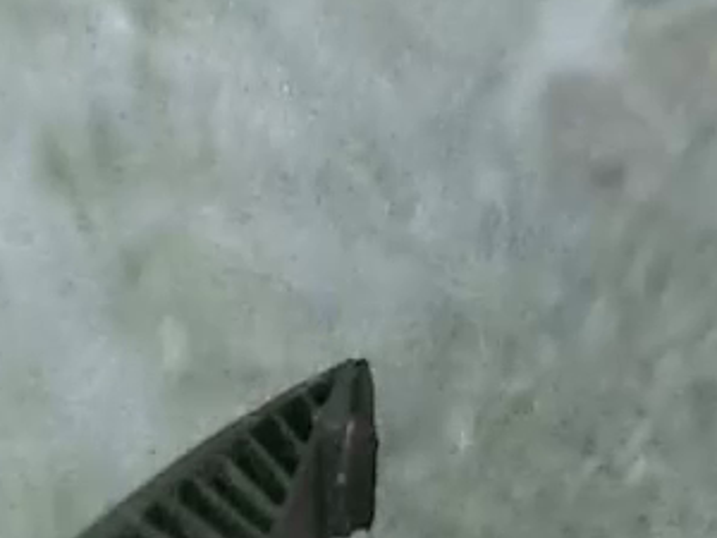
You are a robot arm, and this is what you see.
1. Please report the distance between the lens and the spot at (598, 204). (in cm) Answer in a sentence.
The z-distance from the camera to the spot at (598, 204) is 15.2 centimeters.
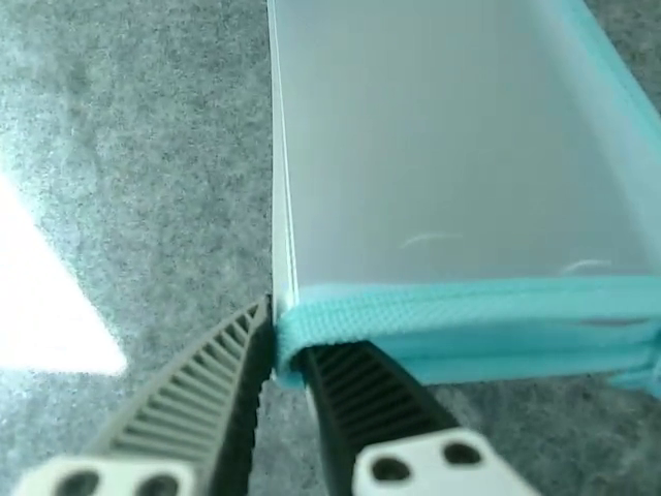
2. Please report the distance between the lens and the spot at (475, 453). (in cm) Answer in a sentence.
The z-distance from the camera to the spot at (475, 453) is 7.5 centimeters.
